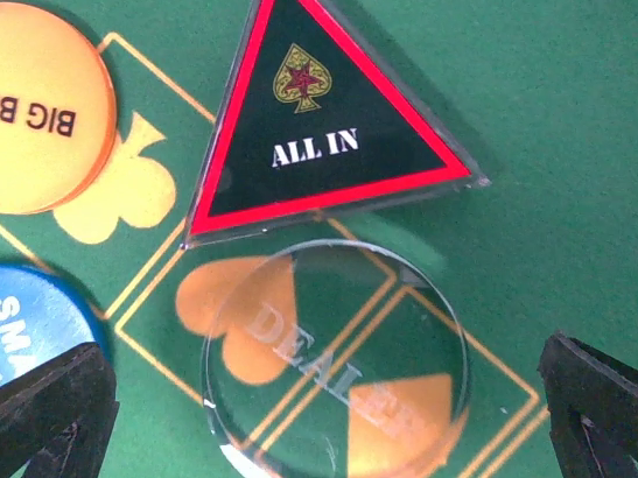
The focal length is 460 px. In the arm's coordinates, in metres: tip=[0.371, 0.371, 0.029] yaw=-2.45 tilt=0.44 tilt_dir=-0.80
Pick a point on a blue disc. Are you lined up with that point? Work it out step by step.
Blue disc: pixel (16, 315)
Going straight down, the gripper lands at: (330, 346)
Gap right in the picture: about -0.074 m
Gap up in the picture: about 0.008 m
Picture right, in the arm's axes = (cos(yaw), sin(yaw)) = (cos(-2.45), sin(-2.45)) = (-0.770, -0.638)
Picture up, in the arm's axes = (-sin(yaw), cos(yaw)) = (0.638, -0.770)
Move = gap right * picture right + gap up * picture up = -0.074 * (-0.770, -0.638) + 0.008 * (0.638, -0.770) = (0.062, 0.041) m
New position = tip + move = (0.371, 0.371) + (0.062, 0.041) = (0.433, 0.412) m
Distance to move = sqrt(0.062^2 + 0.041^2) = 0.074 m
Lined up (within 0.02 m)? 0.074 >= 0.02, so no
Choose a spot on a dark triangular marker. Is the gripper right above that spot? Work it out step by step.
Dark triangular marker: pixel (320, 134)
Going straight down, the gripper lands at: (330, 346)
Gap right in the picture: about -0.002 m
Gap up in the picture: about 0.048 m
Picture right, in the arm's axes = (cos(yaw), sin(yaw)) = (cos(-2.45), sin(-2.45)) = (-0.770, -0.638)
Picture up, in the arm's axes = (-sin(yaw), cos(yaw)) = (0.638, -0.770)
Move = gap right * picture right + gap up * picture up = -0.002 * (-0.770, -0.638) + 0.048 * (0.638, -0.770) = (0.032, -0.036) m
New position = tip + move = (0.371, 0.371) + (0.032, -0.036) = (0.403, 0.335) m
Distance to move = sqrt(0.032^2 + (-0.036)^2) = 0.048 m
Lined up (within 0.02 m)? 0.048 >= 0.02, so no
